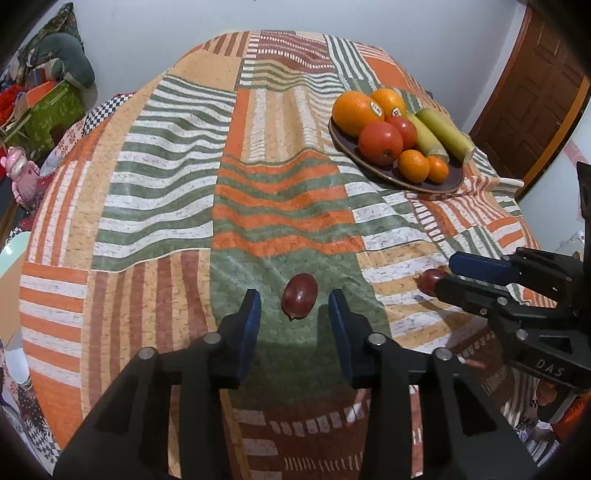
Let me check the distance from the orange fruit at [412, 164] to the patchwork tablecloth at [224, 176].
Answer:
About 18.5 cm
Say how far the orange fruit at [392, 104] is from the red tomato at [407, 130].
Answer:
About 4.8 cm
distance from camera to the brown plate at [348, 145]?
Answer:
About 23.6 cm
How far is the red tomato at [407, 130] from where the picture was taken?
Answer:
About 23.1 cm
